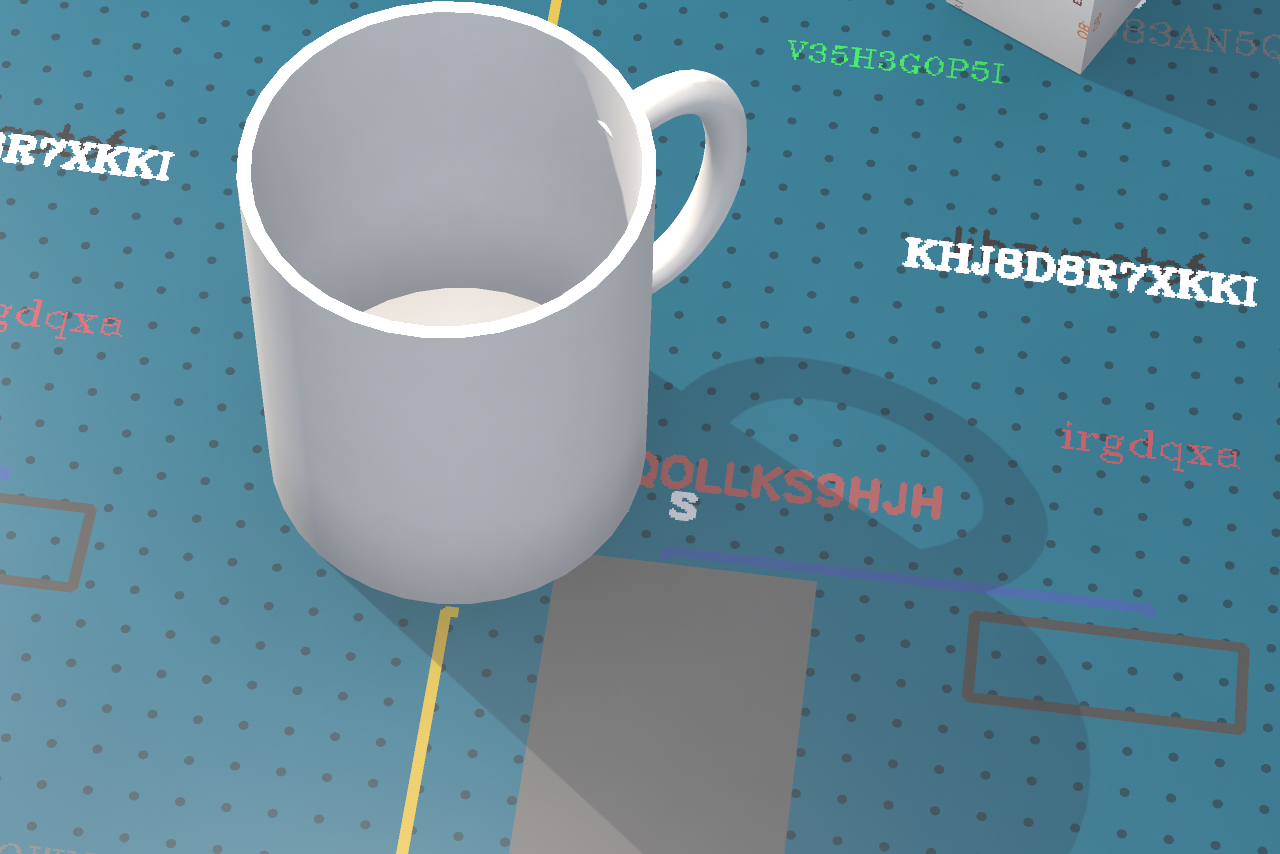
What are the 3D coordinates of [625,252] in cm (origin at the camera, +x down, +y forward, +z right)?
(-3.7, 80.0, -0.3)

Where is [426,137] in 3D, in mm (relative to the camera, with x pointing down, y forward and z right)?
(-67, 872, -50)

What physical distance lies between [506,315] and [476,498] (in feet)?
0.294

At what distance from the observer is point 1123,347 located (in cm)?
92.4

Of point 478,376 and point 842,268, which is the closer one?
point 478,376

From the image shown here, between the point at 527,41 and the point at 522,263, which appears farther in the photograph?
the point at 522,263

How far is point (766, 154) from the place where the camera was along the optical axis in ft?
3.128

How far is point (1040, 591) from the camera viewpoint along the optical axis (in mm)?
885

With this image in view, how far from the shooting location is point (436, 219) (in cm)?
90.0

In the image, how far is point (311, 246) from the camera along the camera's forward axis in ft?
2.888

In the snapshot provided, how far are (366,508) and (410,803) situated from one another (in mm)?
68

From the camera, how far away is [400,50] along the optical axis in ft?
2.767

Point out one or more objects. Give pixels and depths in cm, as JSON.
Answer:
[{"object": "mug", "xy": [461, 228], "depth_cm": 90.3}]

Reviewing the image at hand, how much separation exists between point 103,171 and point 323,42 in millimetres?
136

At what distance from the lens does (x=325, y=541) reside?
879 mm

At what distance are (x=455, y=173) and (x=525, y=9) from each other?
0.347ft

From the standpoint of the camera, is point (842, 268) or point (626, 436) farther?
point (842, 268)

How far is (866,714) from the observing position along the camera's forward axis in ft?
2.844
